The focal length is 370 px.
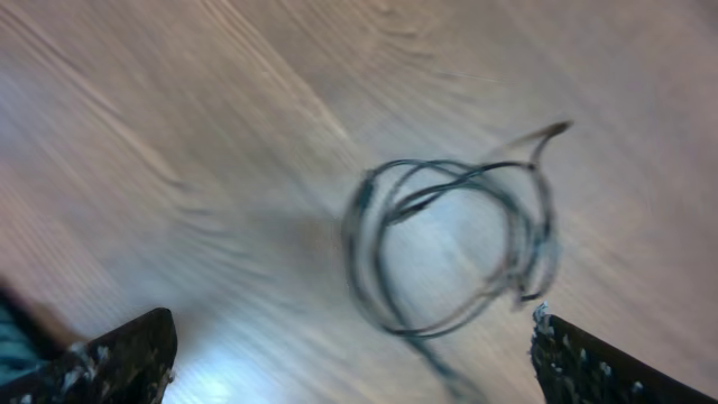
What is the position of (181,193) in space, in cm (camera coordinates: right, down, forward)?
(-18.5, -0.9, 37.6)

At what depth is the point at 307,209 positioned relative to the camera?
1.243 feet

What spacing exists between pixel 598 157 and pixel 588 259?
110mm

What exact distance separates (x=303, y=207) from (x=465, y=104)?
0.202 metres

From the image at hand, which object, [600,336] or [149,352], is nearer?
[149,352]

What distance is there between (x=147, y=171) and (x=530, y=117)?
0.406 meters

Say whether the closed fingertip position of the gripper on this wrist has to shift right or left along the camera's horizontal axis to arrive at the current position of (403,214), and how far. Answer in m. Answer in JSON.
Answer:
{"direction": "right", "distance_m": 0.046}

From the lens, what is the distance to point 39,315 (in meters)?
0.369

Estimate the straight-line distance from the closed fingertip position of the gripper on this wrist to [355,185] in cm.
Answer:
29.0

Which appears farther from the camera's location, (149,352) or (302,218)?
(302,218)

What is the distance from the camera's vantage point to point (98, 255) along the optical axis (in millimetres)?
372

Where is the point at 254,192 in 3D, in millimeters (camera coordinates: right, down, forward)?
(-110, -10, 378)

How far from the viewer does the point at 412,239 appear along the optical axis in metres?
0.381

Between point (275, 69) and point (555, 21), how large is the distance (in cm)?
30.7

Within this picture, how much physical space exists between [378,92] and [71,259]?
14.24 inches

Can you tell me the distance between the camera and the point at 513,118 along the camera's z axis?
1.273 feet

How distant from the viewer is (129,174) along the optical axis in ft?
1.229

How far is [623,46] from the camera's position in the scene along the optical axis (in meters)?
0.394

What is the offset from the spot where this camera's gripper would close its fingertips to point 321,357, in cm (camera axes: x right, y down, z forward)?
(-3.9, 12.6, 28.1)

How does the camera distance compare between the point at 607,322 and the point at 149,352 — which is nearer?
the point at 149,352

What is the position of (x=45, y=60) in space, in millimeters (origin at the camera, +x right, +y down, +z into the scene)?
(-327, -148, 375)

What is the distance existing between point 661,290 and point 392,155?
1.064ft

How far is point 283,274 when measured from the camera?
0.377 meters

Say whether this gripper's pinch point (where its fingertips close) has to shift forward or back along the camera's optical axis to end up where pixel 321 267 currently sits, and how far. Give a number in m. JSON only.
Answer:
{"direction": "forward", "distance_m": 0.283}

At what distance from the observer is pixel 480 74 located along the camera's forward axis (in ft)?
1.273
